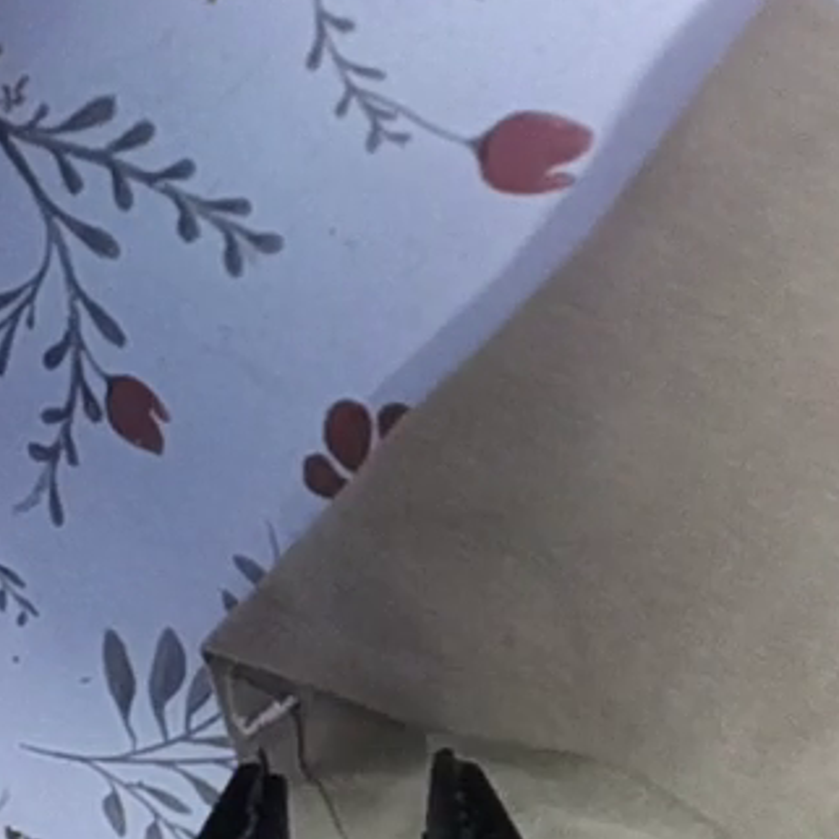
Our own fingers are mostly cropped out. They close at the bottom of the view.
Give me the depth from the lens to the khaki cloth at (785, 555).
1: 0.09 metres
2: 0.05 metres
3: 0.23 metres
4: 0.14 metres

1

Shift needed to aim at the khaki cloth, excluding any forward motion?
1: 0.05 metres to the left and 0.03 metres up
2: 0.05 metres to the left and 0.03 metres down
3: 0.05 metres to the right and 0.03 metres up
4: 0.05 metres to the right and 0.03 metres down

3

